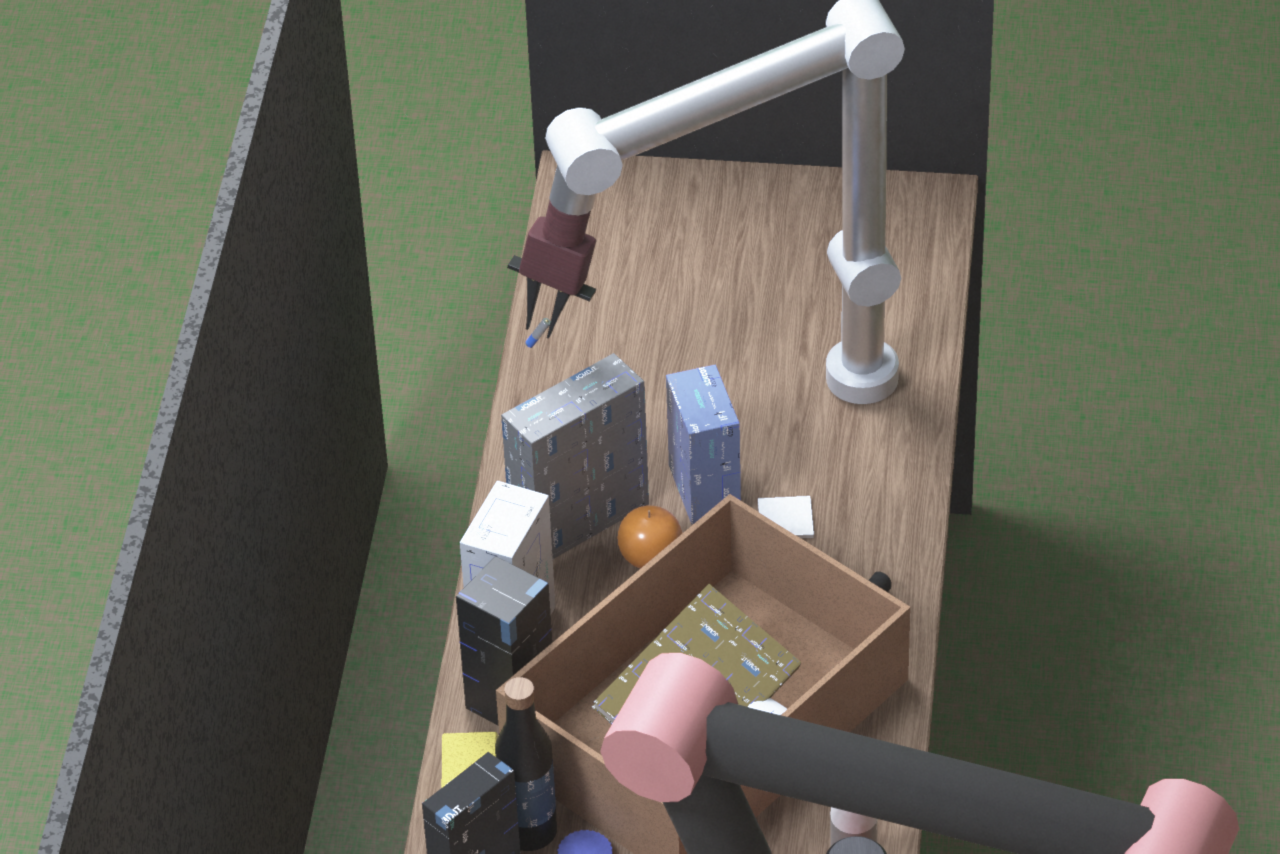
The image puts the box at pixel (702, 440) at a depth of 468cm.
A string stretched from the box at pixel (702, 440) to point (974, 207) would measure 64cm.
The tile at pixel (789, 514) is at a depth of 477cm.
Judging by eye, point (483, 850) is 435cm from the camera.
